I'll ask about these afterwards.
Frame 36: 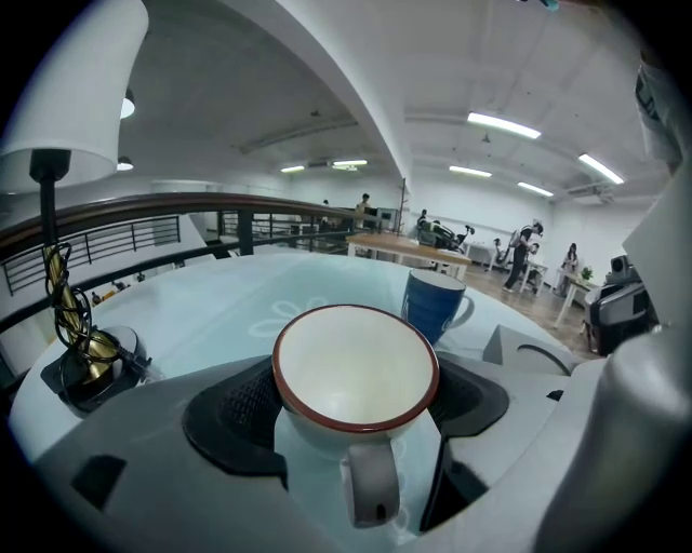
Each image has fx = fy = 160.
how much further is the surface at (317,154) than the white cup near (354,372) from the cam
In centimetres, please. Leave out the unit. 478
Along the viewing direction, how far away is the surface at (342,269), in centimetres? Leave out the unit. 49
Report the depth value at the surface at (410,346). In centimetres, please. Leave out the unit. 9
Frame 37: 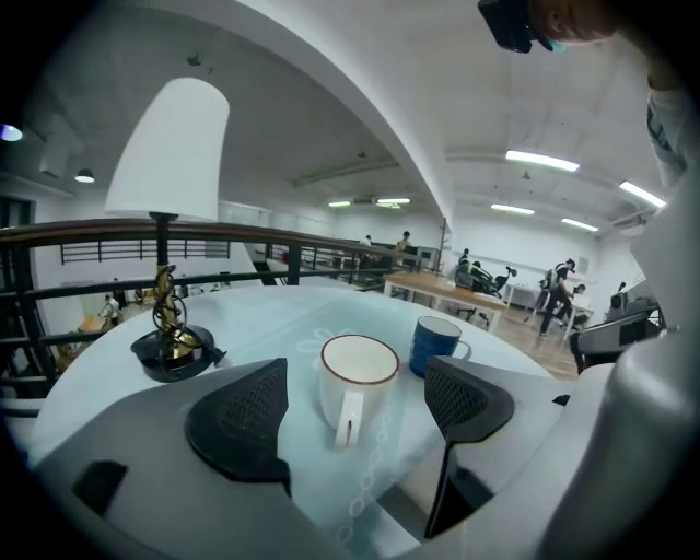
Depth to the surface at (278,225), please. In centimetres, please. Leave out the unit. 546
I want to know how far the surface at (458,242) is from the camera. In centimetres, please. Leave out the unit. 536
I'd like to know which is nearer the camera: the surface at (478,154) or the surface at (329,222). surface at (478,154)
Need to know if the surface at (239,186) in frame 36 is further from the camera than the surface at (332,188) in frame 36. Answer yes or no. no
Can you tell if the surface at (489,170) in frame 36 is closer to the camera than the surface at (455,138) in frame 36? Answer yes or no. no
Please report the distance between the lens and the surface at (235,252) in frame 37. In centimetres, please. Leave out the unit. 430
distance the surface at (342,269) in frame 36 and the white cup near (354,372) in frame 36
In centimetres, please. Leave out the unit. 42
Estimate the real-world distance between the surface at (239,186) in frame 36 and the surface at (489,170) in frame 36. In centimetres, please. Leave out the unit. 826
